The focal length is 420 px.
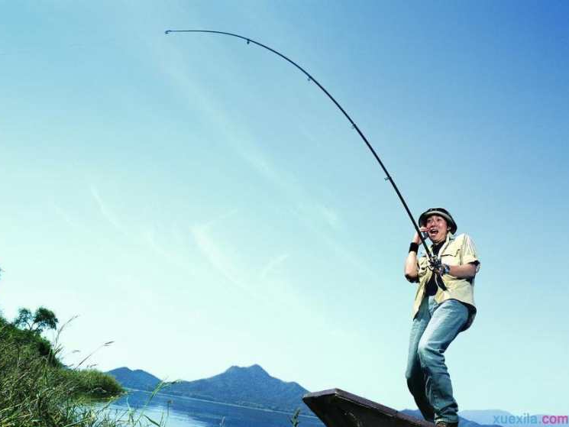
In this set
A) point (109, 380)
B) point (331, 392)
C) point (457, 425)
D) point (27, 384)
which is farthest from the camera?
point (109, 380)

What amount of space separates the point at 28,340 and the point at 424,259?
506 cm

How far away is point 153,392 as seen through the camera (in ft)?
13.4

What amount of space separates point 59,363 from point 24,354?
822mm

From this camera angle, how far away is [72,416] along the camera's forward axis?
4814 millimetres

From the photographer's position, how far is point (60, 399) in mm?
4829

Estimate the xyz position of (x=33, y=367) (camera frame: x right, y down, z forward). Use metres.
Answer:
(-3.05, 1.87, 5.14)

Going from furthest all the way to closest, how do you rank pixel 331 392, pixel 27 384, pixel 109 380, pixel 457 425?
pixel 109 380 → pixel 27 384 → pixel 457 425 → pixel 331 392

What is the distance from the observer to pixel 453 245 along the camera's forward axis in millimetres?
5078

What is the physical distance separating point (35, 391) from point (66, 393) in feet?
1.12

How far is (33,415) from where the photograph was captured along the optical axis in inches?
157

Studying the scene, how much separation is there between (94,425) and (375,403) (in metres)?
3.67

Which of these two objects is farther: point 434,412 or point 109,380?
point 109,380

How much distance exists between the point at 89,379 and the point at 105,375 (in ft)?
114

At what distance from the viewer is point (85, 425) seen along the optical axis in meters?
4.73

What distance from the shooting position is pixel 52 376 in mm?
4927

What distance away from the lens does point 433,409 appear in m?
4.42

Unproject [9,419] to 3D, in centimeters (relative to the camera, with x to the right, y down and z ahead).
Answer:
(-245, 184, 379)

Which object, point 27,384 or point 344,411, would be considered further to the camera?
point 27,384

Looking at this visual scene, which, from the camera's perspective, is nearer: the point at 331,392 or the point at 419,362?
the point at 331,392

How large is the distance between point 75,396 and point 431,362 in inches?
179

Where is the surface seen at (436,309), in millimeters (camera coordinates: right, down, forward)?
(1689, 1071, 4718)

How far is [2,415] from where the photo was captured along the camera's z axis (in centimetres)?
403
